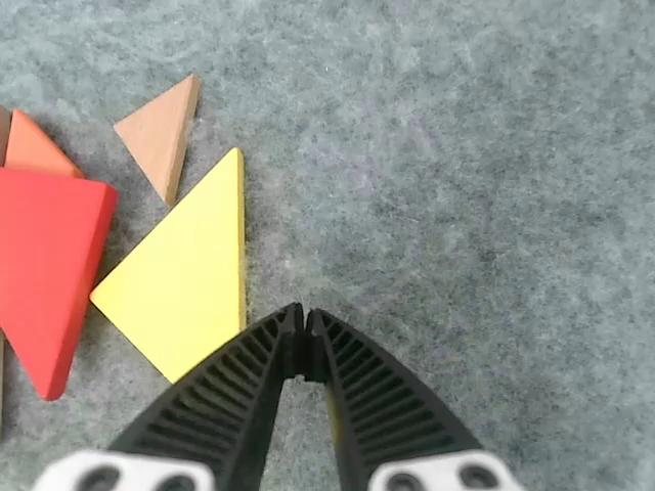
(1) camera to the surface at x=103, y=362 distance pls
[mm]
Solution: The camera is 153 mm from the surface at x=103, y=362.
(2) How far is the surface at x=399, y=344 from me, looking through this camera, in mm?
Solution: Somewhere near 147 mm.
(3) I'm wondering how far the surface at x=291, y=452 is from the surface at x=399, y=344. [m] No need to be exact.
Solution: Around 0.05 m.
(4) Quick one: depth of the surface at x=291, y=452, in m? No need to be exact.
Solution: I'd estimate 0.14 m.
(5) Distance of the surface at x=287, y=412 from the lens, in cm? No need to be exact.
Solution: Roughly 14 cm from the viewpoint.
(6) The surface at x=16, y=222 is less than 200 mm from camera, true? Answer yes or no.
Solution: Yes.
